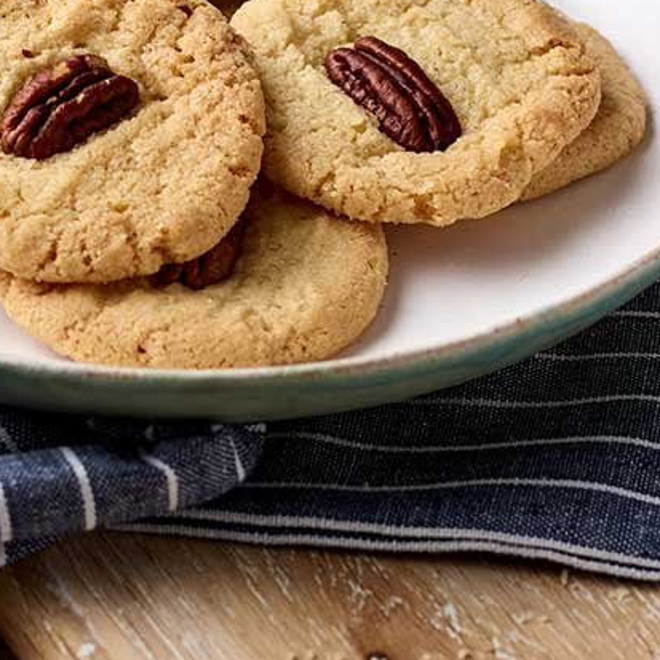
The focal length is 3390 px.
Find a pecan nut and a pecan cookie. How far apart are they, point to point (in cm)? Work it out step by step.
Pecan nut: at (395, 95), depth ≈ 60.1 cm
Pecan cookie: at (59, 119), depth ≈ 58.7 cm
Offset in the image plane ≈ 6.0 cm
Depth offset = 60.1 - 58.7 = 1.4 cm
Straight-line distance = √(offset in the image plane² + depth offset²) = √(6.0² + 1.4²) = 6.2 cm
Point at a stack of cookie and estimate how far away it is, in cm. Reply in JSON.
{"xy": [151, 58], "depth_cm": 60.0}
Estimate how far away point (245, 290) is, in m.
0.578
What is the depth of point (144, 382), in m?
0.559
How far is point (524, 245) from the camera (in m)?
0.604
